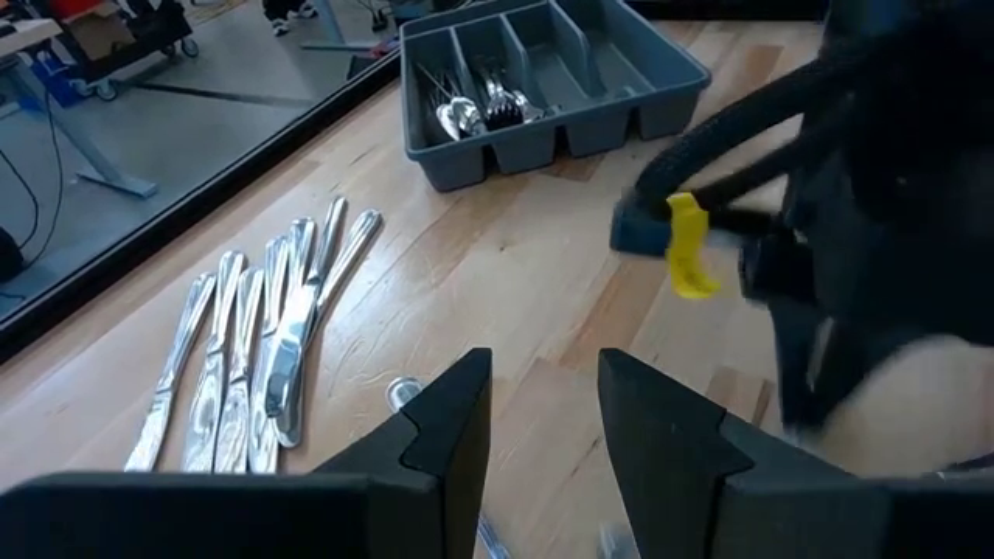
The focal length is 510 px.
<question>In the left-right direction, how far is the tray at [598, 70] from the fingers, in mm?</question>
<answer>82 mm to the right</answer>
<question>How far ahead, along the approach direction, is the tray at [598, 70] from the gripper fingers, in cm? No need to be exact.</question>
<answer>42 cm</answer>
